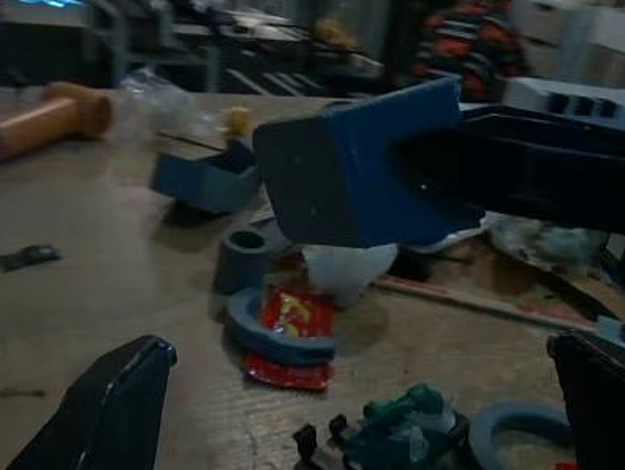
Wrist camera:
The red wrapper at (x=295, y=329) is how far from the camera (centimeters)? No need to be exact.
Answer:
33 centimeters from the camera.
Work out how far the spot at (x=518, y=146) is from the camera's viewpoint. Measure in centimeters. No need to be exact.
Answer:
19 centimeters from the camera.
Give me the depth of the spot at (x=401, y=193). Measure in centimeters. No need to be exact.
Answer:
Maybe 21 centimeters.
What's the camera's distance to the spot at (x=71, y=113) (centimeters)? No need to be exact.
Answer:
Depth: 54 centimeters.
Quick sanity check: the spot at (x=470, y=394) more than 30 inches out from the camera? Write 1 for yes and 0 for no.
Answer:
0
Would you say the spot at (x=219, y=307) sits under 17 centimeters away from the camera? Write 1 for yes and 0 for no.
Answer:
0
